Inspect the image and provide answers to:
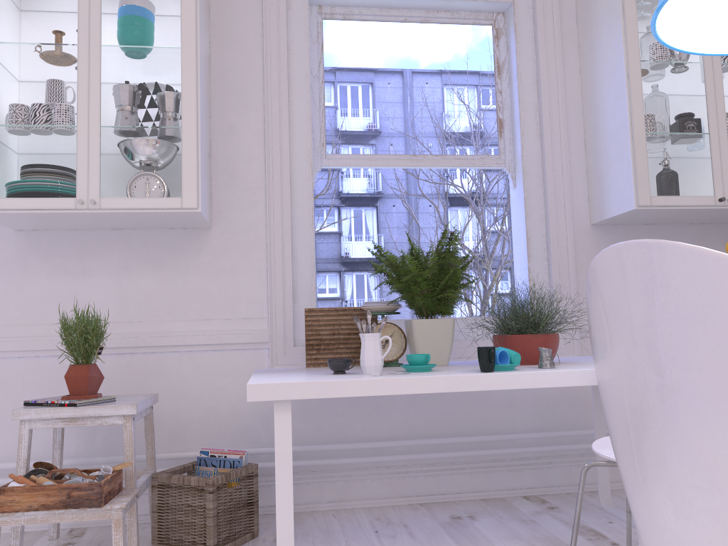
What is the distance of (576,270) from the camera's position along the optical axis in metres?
3.03

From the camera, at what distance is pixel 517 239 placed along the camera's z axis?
315 cm

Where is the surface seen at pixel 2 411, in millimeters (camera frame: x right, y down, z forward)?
(-1504, 575, 2623)

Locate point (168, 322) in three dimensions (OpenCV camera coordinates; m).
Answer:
(-0.85, 0.21, 2.74)

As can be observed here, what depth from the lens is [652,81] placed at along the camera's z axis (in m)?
2.73

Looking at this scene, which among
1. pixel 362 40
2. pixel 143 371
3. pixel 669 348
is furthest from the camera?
pixel 362 40

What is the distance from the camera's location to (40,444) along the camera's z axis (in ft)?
8.63

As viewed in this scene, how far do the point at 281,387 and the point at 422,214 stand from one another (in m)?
4.79

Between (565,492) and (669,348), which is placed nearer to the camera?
(669,348)

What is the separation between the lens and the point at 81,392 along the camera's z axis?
2197 mm

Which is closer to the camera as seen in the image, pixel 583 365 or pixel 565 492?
pixel 583 365

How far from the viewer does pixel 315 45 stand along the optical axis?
3093 mm

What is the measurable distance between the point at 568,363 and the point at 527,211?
104cm

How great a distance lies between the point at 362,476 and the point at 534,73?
2103 millimetres

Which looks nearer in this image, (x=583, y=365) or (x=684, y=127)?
(x=583, y=365)

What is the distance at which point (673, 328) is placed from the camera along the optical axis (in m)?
0.60

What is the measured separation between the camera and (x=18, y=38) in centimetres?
239

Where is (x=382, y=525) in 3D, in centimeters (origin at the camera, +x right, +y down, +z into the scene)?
(7, 98, 246)

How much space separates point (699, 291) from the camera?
22.5 inches

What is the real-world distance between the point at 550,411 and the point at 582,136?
4.40ft

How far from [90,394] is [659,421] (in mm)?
2052

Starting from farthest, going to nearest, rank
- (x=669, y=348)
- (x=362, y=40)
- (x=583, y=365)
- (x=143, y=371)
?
(x=362, y=40), (x=143, y=371), (x=583, y=365), (x=669, y=348)

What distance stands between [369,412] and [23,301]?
1563 mm
